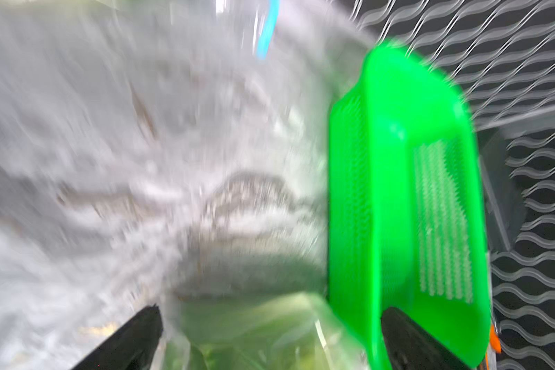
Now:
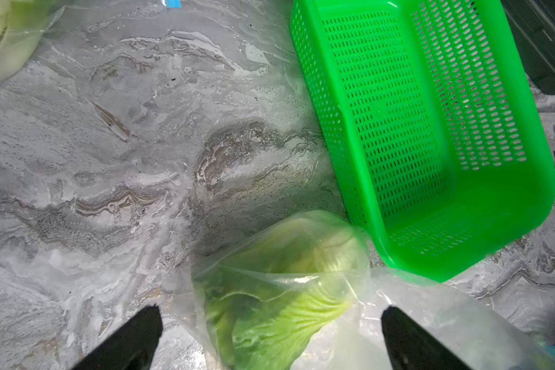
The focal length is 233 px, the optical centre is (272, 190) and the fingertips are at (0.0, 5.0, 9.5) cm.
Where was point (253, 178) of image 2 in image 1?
[258, 233]
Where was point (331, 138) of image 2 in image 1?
[339, 224]
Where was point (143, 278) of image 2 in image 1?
[101, 307]
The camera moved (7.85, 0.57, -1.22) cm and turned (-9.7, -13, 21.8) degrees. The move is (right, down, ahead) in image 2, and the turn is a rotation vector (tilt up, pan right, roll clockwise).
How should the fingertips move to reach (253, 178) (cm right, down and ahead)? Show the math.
Same point in image 1: (258, 233)
Lens distortion: small
With the camera's turn undone = (258, 233) rotated by (9.7, 13, -21.8) degrees = (320, 186)
Parallax in x = 320 - 253 = 67 px
Pixels from centre = 320 - 272 = 48 px
Depth = (focal length · move right - pixels from centre · move ahead) / parallax = (233 · 7.85 - 48 · (-1.22)) / 67 = (1829.05 - (-58.56)) / 67 = 1887.61 / 67 = 28.2 cm
Right of the camera = (x - centre x) · depth / focal length = (253 - 272) · 28.2 / 233 = -2.3 cm
Down from the camera = (y - centre y) · depth / focal length = (178 - 190) · 28.2 / 233 = -1.5 cm
Offset = (right, down, depth) - fingertips = (-2.3, -1.5, 28.2) - (0.0, 5.0, 9.5) = (-2.3, -6.5, 18.7) cm
Is that point where the fingertips would close? no
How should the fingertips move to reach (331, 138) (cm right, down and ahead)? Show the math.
Same point in image 1: (339, 224)
Lens distortion: small
With the camera's turn undone = (339, 224) rotated by (9.7, 13, -21.8) degrees = (401, 146)
Parallax in x = 401 - 331 = 70 px
Pixels from centre = 401 - 272 = 129 px
Depth = (focal length · move right - pixels from centre · move ahead) / parallax = (233 · 7.85 - 129 · (-1.22)) / 70 = (1829.05 - (-157.38)) / 70 = 1986.43 / 70 = 28.4 cm
Right of the camera ≈ 7.1 cm
Down from the camera ≈ -5.9 cm
Offset = (right, down, depth) - fingertips = (7.1, -5.9, 28.4) - (0.0, 5.0, 9.5) = (7.1, -10.9, 18.9) cm
Is that point where the fingertips would close? no
